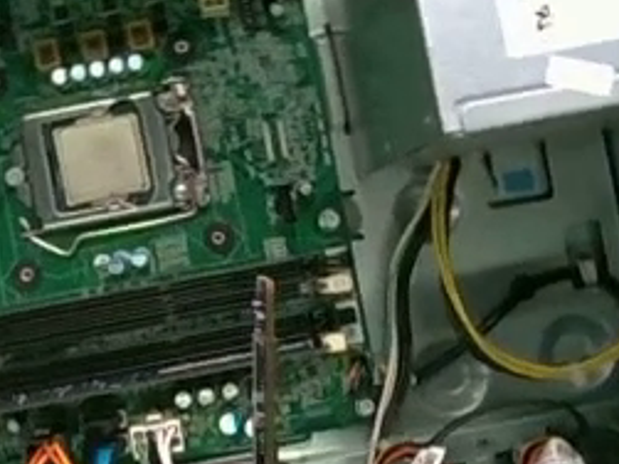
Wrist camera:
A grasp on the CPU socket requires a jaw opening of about 1.8 inches.
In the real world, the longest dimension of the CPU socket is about 2.6 inches.
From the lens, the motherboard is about 14.9 inches away.
